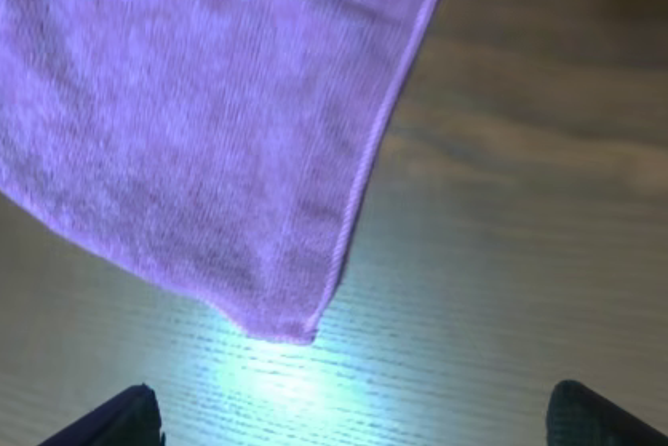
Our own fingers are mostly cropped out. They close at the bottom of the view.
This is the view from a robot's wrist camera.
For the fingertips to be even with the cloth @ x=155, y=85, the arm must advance 16 cm.
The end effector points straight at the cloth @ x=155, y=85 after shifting 8 cm to the left and 4 cm up.
